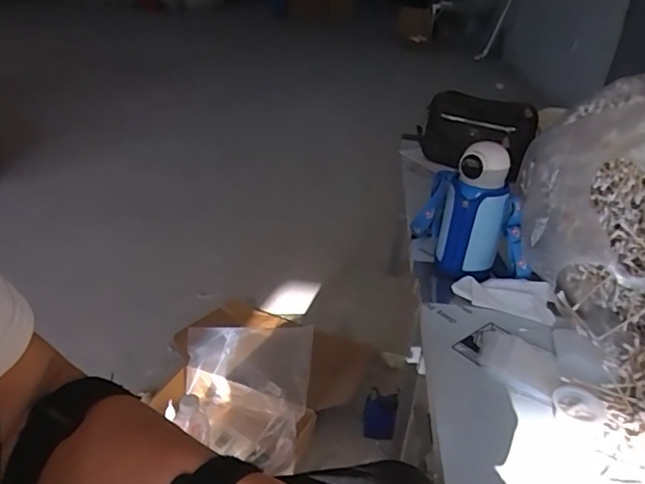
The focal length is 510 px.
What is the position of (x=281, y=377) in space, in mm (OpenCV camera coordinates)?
(-90, 293, 1110)

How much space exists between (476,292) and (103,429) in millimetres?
602

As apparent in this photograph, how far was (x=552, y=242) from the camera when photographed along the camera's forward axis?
74.1 centimetres

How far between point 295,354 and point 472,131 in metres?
0.65

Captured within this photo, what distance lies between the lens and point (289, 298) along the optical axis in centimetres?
149.8

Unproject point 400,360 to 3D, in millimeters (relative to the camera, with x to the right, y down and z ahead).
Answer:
(195, 295, 1275)

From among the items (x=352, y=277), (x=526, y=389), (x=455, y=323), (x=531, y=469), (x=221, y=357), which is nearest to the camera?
(x=531, y=469)

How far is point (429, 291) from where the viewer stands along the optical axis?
0.80 meters

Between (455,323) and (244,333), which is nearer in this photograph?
(455,323)

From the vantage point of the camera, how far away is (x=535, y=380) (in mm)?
608

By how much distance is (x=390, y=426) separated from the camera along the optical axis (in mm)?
1030

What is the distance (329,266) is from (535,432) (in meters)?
1.72

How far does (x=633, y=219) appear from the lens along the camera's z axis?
70.6 cm

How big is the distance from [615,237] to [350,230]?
4.973ft

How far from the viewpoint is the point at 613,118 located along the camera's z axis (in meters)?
0.70

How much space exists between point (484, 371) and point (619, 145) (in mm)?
364

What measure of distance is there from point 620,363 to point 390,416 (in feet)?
1.70

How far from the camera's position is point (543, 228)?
2.401 feet

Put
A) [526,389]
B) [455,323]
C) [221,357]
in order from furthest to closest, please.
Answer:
[221,357] → [455,323] → [526,389]

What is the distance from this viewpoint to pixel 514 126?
3.650 feet

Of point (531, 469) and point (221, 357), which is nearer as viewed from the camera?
point (531, 469)

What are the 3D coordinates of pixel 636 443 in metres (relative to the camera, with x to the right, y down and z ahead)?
(0.328, 0.211, 0.537)

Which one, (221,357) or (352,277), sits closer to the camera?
(221,357)
